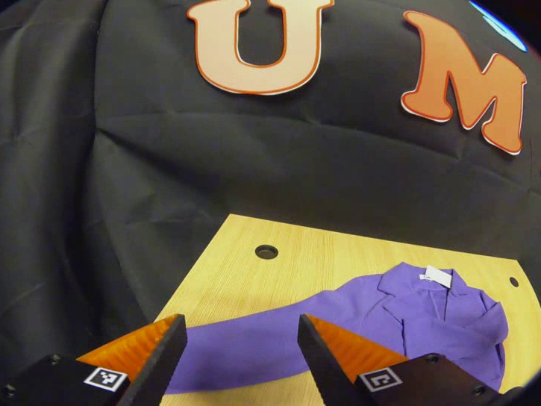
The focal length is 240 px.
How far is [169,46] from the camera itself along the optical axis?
466 millimetres

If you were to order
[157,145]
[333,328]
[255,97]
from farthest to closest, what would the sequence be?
[157,145], [255,97], [333,328]

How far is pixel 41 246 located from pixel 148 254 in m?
0.383

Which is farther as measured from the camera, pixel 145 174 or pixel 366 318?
pixel 145 174

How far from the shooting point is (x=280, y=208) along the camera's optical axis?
2.242 feet

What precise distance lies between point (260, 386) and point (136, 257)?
0.648m

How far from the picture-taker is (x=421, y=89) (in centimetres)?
38.6

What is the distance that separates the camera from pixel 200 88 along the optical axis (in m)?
0.524

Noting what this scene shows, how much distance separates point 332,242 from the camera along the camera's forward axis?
643 millimetres

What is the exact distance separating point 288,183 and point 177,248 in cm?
46.2

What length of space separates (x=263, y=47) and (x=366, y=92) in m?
0.254

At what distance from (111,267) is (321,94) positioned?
857 mm

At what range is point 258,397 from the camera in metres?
0.240

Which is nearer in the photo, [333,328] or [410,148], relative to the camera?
[333,328]

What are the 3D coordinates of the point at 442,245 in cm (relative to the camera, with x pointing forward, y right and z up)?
(61.8, 56.3, -14.0)

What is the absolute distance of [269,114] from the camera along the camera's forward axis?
1.743ft

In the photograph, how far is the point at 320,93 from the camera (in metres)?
0.471

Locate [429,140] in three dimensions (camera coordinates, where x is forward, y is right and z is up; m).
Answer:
(0.452, 0.374, 0.171)

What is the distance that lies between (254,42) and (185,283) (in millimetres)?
638

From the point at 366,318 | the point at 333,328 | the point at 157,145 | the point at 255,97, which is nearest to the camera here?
the point at 333,328

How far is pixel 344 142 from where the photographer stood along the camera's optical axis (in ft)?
1.721

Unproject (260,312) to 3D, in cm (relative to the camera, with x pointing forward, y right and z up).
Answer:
(41.2, -1.6, -23.6)

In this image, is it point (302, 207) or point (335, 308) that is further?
point (302, 207)
